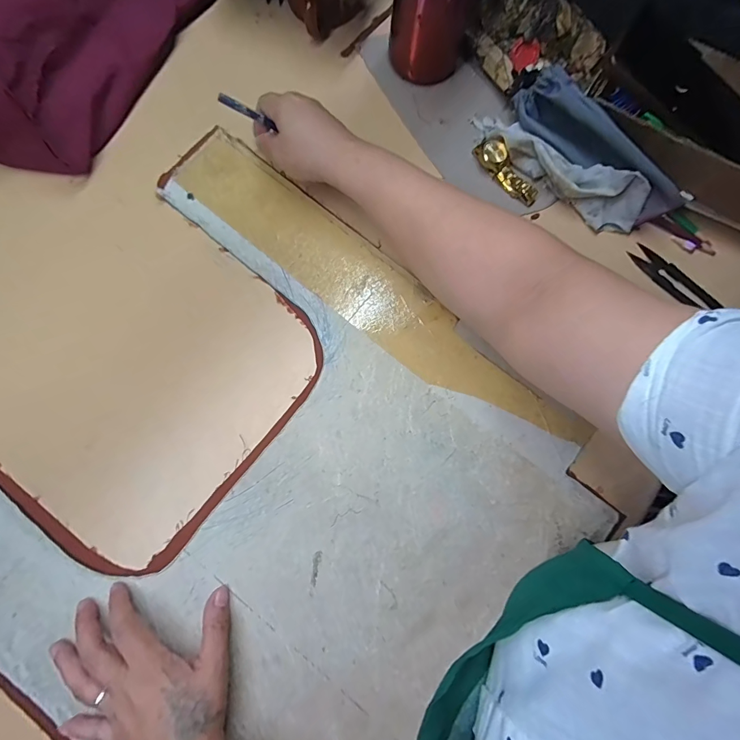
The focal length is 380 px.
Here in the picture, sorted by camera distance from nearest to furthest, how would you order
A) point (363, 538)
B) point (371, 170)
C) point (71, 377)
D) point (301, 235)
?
point (371, 170)
point (363, 538)
point (301, 235)
point (71, 377)

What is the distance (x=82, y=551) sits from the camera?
0.32 m

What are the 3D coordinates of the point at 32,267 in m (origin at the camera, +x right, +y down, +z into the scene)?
(-0.360, -0.109, 0.406)

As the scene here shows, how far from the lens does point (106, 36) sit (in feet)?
1.18

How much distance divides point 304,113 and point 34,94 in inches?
9.34

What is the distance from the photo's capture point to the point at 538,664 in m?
0.20

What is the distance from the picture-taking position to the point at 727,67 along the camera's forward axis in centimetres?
34.2

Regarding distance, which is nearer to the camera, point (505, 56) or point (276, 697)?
point (276, 697)

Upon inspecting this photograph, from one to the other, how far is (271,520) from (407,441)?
0.13m

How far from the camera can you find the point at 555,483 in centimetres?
33.2

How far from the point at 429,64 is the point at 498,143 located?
11.1 cm

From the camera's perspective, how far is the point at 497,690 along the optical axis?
0.23 metres

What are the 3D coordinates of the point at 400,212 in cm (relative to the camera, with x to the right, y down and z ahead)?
(2.4, -12.0, 29.1)

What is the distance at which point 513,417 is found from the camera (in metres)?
0.34

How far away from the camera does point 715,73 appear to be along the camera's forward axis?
350 millimetres

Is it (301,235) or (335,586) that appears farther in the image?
(301,235)

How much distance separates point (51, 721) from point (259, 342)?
426 mm

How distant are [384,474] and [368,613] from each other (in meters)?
0.11

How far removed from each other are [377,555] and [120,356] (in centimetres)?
38.2

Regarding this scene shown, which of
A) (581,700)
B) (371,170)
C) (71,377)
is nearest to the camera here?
(581,700)

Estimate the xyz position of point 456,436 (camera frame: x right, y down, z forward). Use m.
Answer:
(0.077, 0.059, 0.341)

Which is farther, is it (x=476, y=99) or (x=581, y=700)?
(x=476, y=99)

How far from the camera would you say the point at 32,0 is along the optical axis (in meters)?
0.32
